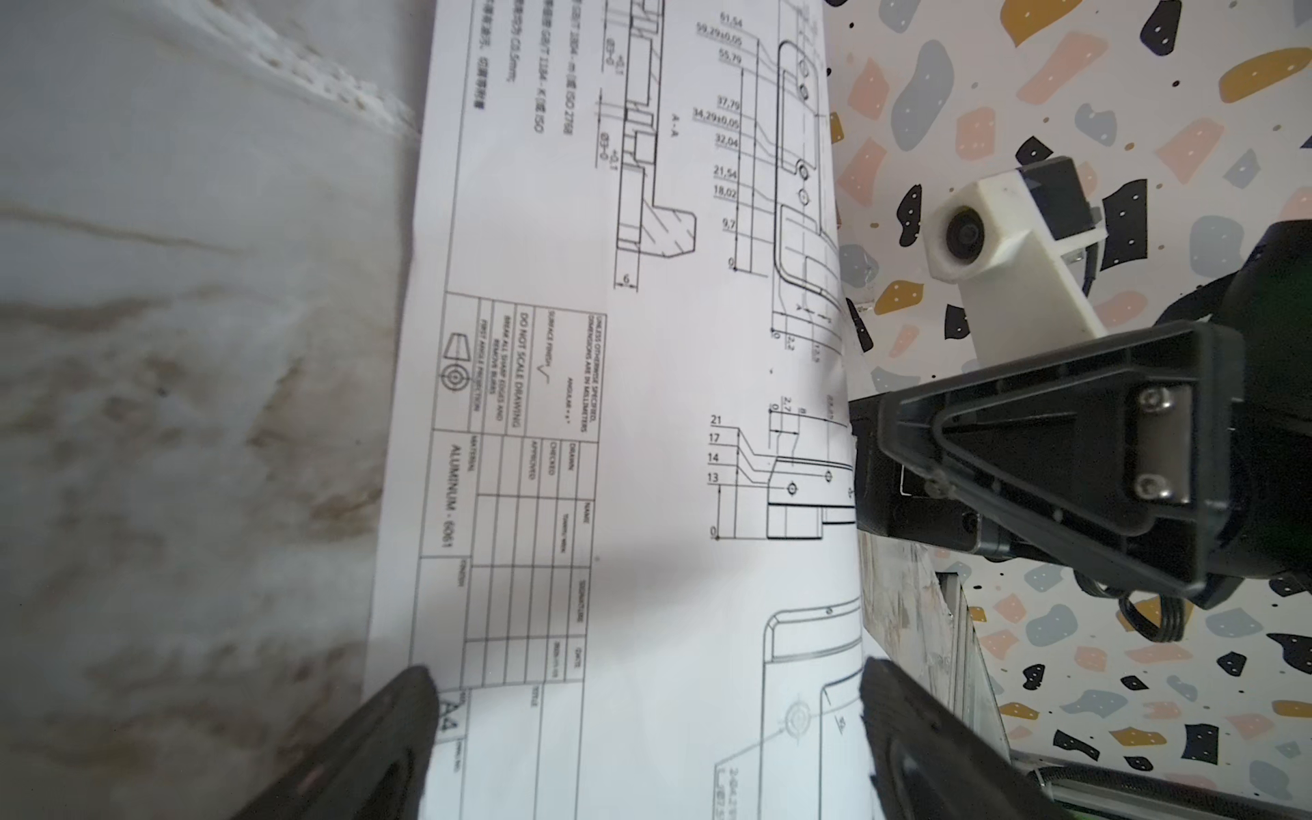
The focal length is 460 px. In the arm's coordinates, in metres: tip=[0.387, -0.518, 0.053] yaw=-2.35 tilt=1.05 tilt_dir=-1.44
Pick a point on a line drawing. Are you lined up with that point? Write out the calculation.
Line drawing: pixel (781, 485)
Where the gripper would land if lowered straight down: (567, 681)
Gap right in the picture ≈ 0.056 m
Gap up in the picture ≈ 0.047 m
Picture right, in the arm's axes = (cos(yaw), sin(yaw)) = (cos(-2.35), sin(-2.35)) = (-0.703, -0.711)
Picture up, in the arm's axes = (-sin(yaw), cos(yaw)) = (0.711, -0.703)
Move = gap right × picture right + gap up × picture up = 0.056 × (-0.703, -0.711) + 0.047 × (0.711, -0.703) = (-0.006, -0.073) m
New position = tip + move = (0.387, -0.518) + (-0.006, -0.073) = (0.381, -0.591) m
Length of the move = √((-0.006)² + (-0.073)²) = 0.073 m
Lined up (within 0.02 m)? 0.073 ≥ 0.02, so no
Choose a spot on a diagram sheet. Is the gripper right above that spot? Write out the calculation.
Diagram sheet: pixel (617, 585)
Where the gripper would land if lowered straight down: (567, 681)
Gap right in the picture ≈ 0.009 m
Gap up in the picture ≈ 0.020 m
Picture right, in the arm's axes = (cos(yaw), sin(yaw)) = (cos(-2.35), sin(-2.35)) = (-0.703, -0.711)
Picture up, in the arm's axes = (-sin(yaw), cos(yaw)) = (0.711, -0.703)
Move = gap right × picture right + gap up × picture up = 0.009 × (-0.703, -0.711) + 0.020 × (0.711, -0.703) = (0.008, -0.020) m
New position = tip + move = (0.387, -0.518) + (0.008, -0.020) = (0.395, -0.538) m
Length of the move = √(0.008² + (-0.020)²) = 0.022 m
Lined up (within 0.02 m)? 0.022 ≥ 0.02, so no
